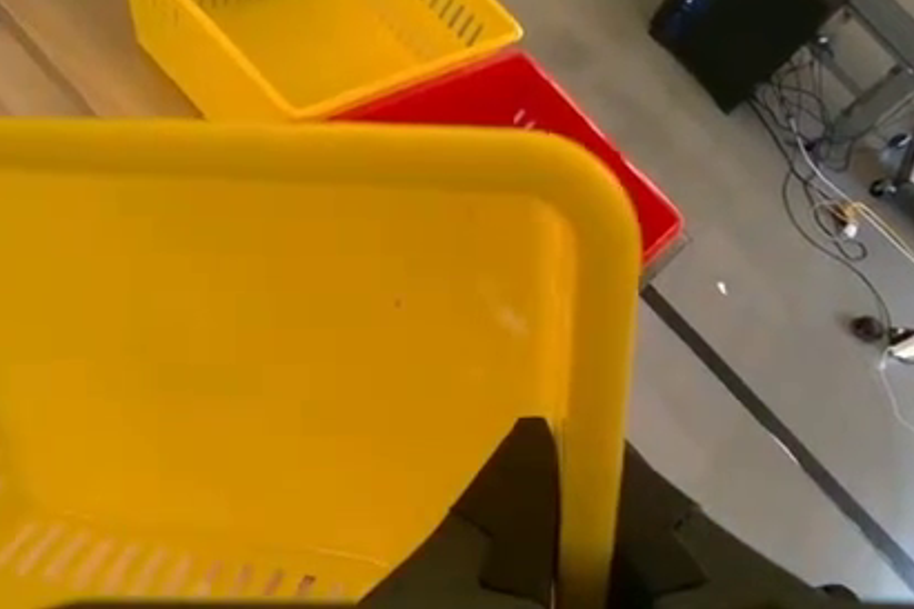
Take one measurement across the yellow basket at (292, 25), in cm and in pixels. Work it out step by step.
Actual size: about 17.4 cm
Edge pixels: (136, 30), (519, 30)
Apparent size = 519 - 136 = 383 px
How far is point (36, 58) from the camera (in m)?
0.29
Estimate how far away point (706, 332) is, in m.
1.98
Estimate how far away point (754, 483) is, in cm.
181.5
